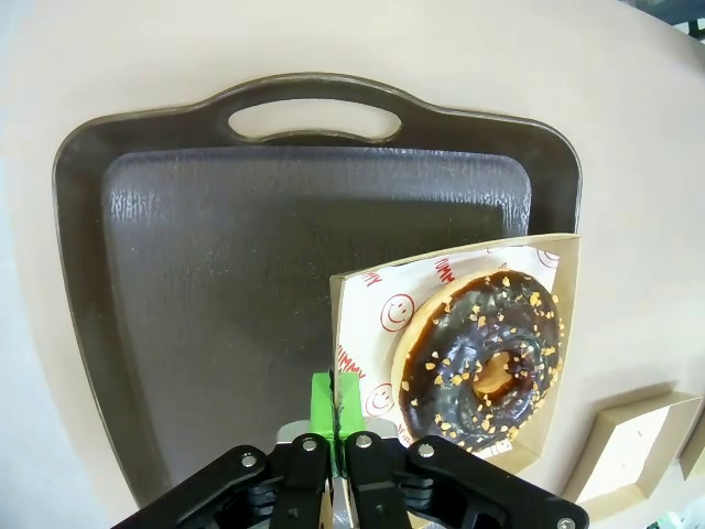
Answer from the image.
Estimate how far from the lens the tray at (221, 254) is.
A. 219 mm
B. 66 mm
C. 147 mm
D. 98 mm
A
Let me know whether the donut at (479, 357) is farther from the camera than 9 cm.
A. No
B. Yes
B
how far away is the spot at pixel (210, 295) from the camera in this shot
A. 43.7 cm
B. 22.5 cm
B
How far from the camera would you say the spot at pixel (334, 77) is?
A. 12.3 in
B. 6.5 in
B
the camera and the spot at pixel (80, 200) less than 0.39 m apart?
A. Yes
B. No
A
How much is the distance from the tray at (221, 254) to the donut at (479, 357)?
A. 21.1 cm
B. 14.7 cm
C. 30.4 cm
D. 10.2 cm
B
